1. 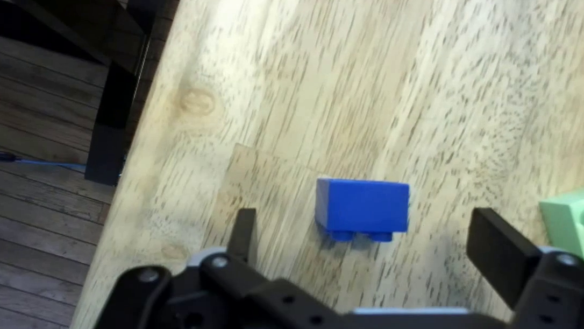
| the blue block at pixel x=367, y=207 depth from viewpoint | 15.1 cm. |
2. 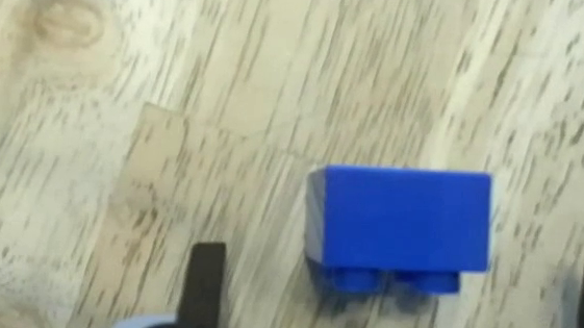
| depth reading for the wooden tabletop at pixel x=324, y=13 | 17.5 cm. |
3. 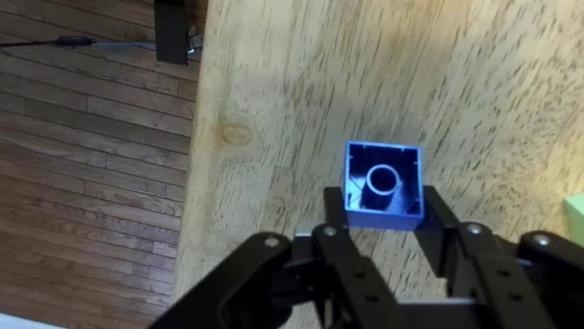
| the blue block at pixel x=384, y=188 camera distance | 16.2 cm. |
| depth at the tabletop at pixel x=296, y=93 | 18.3 cm. |
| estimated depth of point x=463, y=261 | 11.0 cm. |
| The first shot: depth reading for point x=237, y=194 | 17.8 cm. |
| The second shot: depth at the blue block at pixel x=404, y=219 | 14.8 cm. |
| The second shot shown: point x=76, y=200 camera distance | 16.9 cm. |
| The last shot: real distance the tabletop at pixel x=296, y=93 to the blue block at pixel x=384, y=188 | 6.0 cm. |
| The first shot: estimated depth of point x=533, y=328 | 8.0 cm. |
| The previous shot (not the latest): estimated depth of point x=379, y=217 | 14.8 cm. |
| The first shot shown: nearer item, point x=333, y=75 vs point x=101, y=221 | Point x=333, y=75. |
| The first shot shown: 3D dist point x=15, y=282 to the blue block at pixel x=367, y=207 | 125.1 cm. |
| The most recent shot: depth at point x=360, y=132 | 18.8 cm. |
